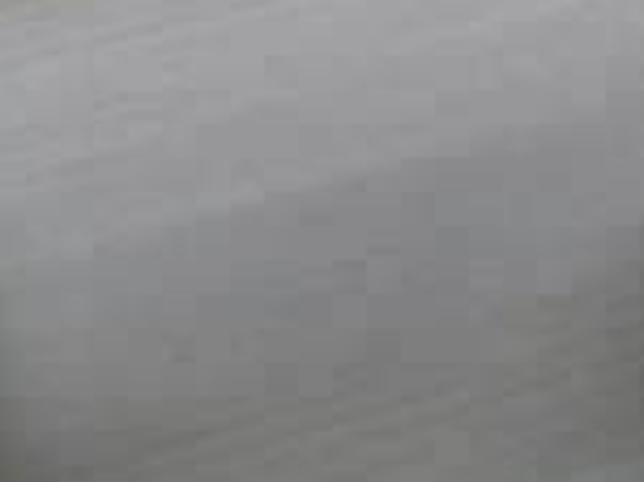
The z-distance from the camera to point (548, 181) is 11 cm.
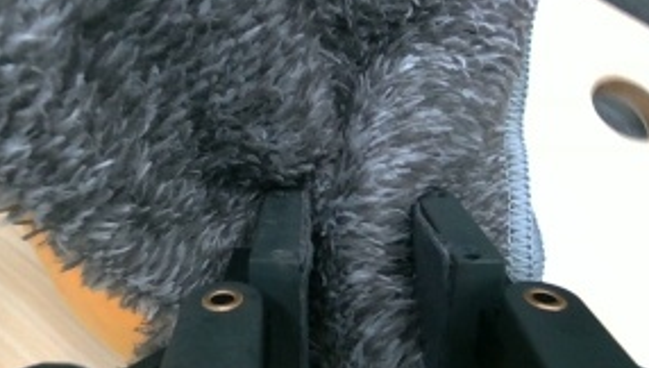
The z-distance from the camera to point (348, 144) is 9 cm.
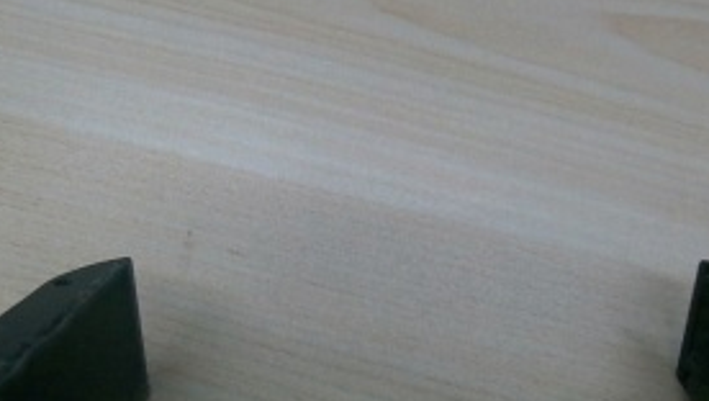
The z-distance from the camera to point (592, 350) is 10 cm.
